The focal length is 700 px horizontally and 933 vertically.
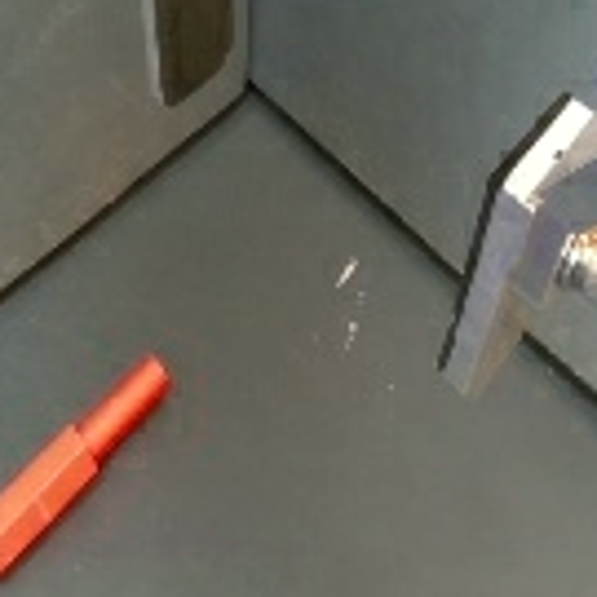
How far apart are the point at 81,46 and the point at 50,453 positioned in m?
0.173

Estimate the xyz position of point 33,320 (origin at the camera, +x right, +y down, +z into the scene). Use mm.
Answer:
(-139, 9, 357)

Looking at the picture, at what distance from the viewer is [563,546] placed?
307 mm

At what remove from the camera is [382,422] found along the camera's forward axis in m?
0.335

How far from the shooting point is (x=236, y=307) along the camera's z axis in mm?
365

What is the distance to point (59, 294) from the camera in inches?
14.38

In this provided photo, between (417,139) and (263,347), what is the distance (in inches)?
4.94

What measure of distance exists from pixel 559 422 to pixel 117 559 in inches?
8.41

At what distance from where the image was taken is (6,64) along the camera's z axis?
35.4 cm

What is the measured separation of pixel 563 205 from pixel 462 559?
22.0cm

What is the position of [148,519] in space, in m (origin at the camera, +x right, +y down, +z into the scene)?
(-0.068, 0.075, 0.306)

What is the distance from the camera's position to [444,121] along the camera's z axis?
15.10 inches

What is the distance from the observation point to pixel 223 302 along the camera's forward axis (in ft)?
1.202

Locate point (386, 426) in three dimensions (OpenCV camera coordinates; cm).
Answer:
(4.2, 4.7, 33.4)

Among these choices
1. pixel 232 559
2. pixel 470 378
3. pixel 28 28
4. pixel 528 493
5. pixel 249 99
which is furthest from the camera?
pixel 249 99

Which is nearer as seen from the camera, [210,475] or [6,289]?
[210,475]

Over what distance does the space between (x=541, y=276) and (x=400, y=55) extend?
0.988 ft

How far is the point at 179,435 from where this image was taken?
1.073ft

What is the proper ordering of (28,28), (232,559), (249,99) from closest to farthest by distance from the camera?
(232,559) < (28,28) < (249,99)

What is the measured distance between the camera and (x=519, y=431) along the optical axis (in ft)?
1.100

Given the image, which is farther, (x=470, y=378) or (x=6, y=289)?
(x=6, y=289)

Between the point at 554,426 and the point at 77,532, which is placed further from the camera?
the point at 554,426

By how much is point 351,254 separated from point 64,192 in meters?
0.159
